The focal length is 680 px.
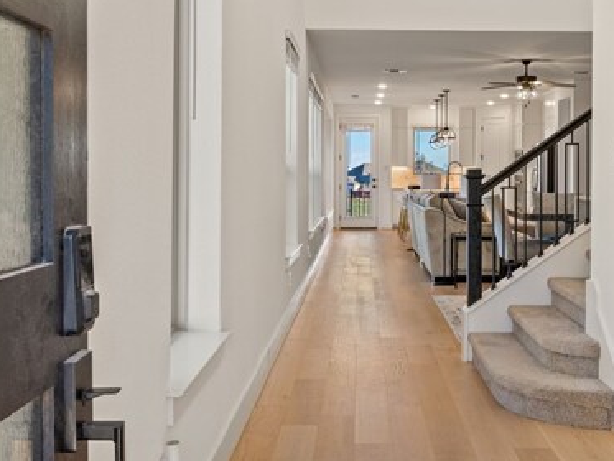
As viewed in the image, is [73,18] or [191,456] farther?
[191,456]

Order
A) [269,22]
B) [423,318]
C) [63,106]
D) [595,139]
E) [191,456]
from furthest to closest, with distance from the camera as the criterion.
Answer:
1. [423,318]
2. [269,22]
3. [595,139]
4. [191,456]
5. [63,106]

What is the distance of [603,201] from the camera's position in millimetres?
3186

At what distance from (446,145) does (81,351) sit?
13462 millimetres

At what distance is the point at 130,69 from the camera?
1.54 metres

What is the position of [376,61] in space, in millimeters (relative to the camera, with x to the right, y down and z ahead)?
(855, -2084, 8282)

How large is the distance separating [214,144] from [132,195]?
1.02 meters

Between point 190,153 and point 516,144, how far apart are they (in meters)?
12.1

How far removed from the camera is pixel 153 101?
1732 mm

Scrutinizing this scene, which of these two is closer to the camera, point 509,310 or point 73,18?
point 73,18

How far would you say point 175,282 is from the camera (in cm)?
261

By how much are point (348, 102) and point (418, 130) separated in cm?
168

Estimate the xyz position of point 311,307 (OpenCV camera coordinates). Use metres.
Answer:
(0.05, 0.65, 5.93)

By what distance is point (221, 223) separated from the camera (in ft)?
8.57

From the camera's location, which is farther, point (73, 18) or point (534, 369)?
point (534, 369)

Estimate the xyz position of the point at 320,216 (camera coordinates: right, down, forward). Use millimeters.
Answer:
(195, -205, 9702)

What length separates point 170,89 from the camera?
1903 millimetres

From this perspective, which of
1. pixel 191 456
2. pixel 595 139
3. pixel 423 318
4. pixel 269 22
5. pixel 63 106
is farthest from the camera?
pixel 423 318

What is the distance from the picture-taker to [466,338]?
4261mm

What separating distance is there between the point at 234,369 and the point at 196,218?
2.44 ft

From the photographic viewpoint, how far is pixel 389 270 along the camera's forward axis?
26.6 feet

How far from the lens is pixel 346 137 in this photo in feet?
46.5

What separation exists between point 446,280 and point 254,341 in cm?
398
